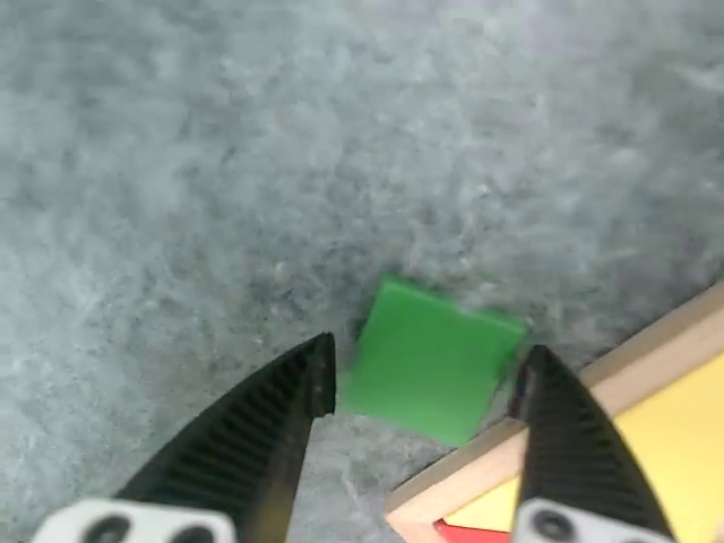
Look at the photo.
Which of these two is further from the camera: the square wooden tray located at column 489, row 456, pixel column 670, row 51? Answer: the square wooden tray located at column 489, row 456
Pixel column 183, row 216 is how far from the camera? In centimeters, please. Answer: 12.9 cm
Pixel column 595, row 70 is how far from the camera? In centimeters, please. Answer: 11.3 cm
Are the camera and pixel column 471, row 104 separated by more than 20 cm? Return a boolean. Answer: false
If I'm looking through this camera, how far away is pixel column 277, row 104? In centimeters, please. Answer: 11.7 cm
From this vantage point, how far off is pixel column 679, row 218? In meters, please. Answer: 0.123 m
